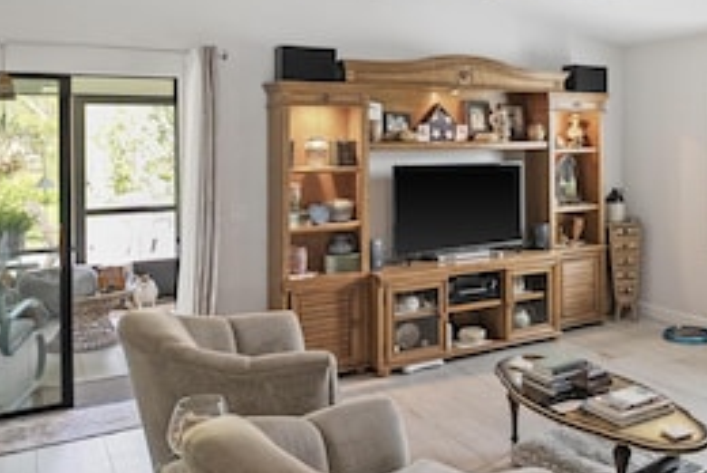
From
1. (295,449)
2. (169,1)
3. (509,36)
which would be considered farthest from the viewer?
(509,36)

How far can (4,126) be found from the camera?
5.10 m

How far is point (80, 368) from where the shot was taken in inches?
237

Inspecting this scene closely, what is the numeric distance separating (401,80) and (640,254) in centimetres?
282

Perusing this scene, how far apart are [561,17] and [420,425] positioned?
367cm

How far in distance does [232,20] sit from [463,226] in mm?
2273

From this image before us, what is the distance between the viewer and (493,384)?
5231 mm

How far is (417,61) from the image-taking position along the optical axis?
573 centimetres

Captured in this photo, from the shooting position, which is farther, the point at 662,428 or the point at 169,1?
the point at 169,1

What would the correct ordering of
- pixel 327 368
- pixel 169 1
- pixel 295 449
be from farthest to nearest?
pixel 169 1 → pixel 327 368 → pixel 295 449

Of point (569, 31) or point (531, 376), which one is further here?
point (569, 31)

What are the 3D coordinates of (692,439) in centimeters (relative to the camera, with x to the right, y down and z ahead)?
(134, 80, 292)

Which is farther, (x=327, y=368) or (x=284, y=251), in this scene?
(x=284, y=251)

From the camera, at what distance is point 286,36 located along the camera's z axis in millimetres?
5623

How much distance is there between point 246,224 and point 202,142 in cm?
66

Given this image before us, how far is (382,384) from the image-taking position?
546 centimetres

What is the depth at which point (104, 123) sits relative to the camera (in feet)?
23.7

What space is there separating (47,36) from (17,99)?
0.41m

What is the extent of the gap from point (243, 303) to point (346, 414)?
2.77 metres

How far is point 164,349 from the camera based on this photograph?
355 centimetres

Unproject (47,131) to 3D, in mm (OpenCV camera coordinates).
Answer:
(-1793, -675, 5172)

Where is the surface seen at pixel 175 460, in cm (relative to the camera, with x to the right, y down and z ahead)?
(-66, 88, 345)

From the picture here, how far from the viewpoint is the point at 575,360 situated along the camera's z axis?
3750 mm
